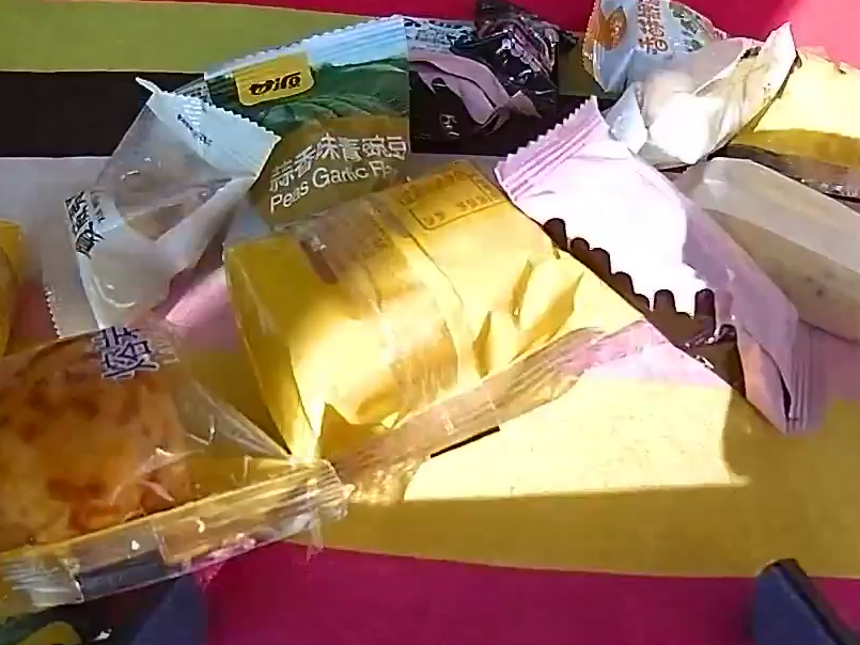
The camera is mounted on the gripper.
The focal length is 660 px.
need width of the yellow packet seen at <413, 316>
[inches]
Approx. 2.4 inches.

